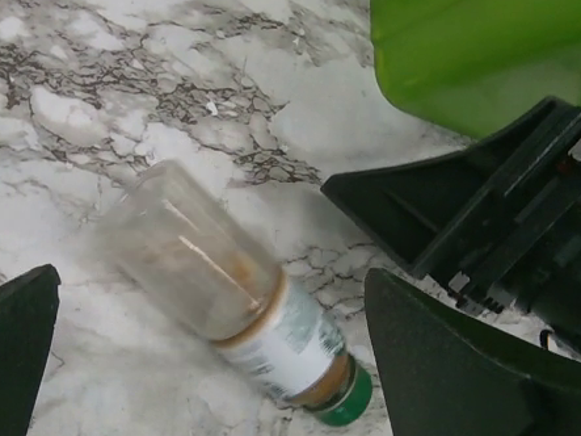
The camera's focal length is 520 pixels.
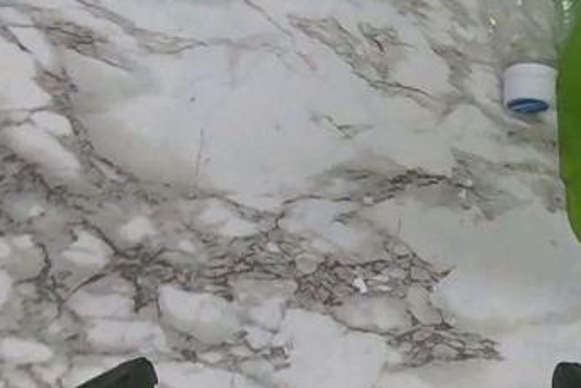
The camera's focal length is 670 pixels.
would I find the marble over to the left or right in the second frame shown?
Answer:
left
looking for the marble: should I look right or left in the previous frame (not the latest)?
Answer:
left
